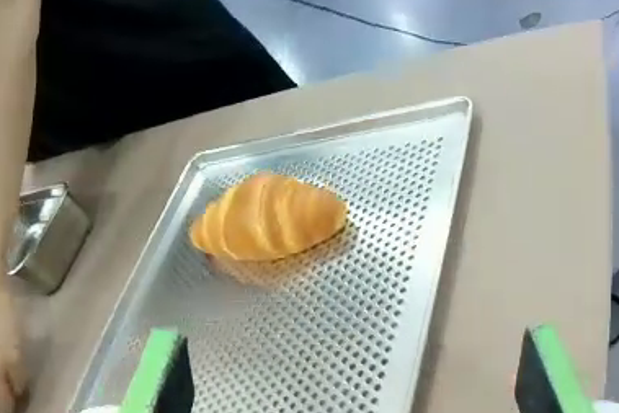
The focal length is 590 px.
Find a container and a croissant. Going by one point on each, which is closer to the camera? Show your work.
Container: pixel (53, 226), depth ≈ 58.5 cm
Croissant: pixel (271, 217), depth ≈ 41.6 cm
Depths: 41.6 < 58.5
Answer: croissant
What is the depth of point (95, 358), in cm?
46.2
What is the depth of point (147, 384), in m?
0.11
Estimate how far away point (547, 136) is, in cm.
38.9
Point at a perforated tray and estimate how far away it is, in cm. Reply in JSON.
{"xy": [307, 341], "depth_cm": 37.3}
